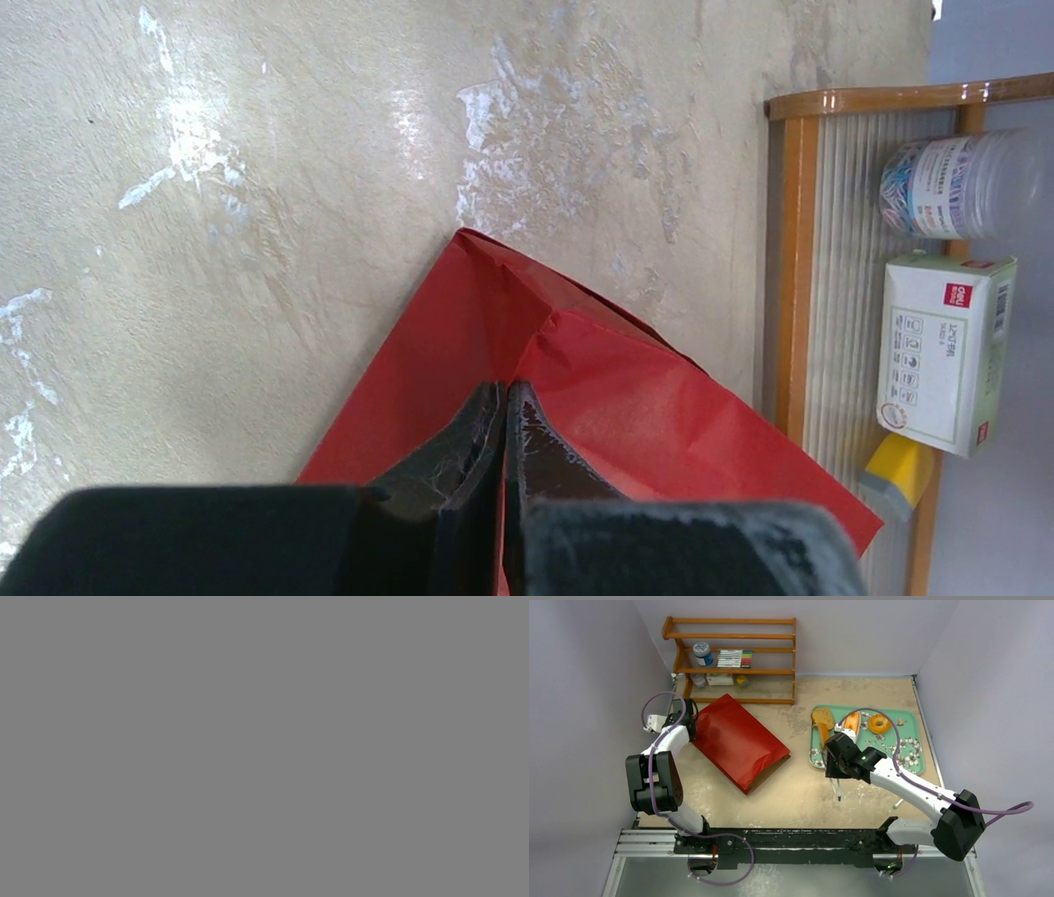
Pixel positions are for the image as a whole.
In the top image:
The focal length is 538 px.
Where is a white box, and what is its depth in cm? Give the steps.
Location: (946, 353)
Edges: (938, 448), (951, 259)
Span in the image = √((951 - 938)² + (448 - 259)²) = 189 px
Physical span ≈ 11.4 cm
Distance from the camera = focal length · physical span / span in the image = 538 · 11.4 / 189 = 32.5 cm
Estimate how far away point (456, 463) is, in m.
0.087
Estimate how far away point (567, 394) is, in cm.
16.7
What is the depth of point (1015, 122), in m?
0.329
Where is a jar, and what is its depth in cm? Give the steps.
Location: (957, 187)
Edges: (959, 137), (966, 237)
Span in the image = √((966 - 959)² + (237 - 137)²) = 100 px
Physical span ≈ 5.4 cm
Distance from the camera = focal length · physical span / span in the image = 538 · 5.4 / 100 = 29.1 cm
